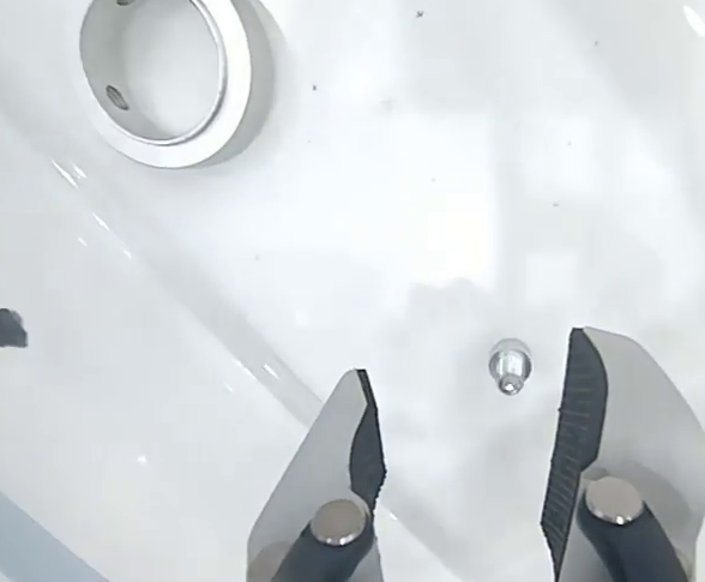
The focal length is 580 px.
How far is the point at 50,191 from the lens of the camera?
200mm

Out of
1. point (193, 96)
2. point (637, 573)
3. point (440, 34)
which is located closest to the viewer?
point (637, 573)

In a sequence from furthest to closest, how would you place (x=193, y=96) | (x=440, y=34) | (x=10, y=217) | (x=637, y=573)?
1. (x=10, y=217)
2. (x=193, y=96)
3. (x=440, y=34)
4. (x=637, y=573)

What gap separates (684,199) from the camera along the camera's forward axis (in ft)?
0.490

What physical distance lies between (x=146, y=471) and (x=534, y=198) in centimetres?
16.4

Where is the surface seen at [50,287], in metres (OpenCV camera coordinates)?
(-0.097, 0.001, 0.209)

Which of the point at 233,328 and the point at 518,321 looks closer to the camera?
the point at 518,321

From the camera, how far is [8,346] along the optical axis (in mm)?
220

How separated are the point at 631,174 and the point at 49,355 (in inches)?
7.72

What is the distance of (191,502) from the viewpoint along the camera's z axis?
21.8 centimetres

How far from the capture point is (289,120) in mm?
175

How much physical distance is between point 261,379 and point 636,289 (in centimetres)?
12.2

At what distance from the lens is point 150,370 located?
208 millimetres

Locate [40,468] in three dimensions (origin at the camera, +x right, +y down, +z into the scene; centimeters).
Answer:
(-11.3, 6.7, 23.0)

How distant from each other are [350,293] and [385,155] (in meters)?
0.043

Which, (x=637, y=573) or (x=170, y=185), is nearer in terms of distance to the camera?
(x=637, y=573)

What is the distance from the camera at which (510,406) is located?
178 mm

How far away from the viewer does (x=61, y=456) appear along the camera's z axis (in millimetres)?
227

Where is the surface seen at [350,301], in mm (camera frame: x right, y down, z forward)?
(-2, 6, 184)

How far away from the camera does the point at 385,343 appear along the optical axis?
0.184 meters

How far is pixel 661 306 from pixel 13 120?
20.1 centimetres

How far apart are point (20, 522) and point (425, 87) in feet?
0.720

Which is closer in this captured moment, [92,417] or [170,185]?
[170,185]
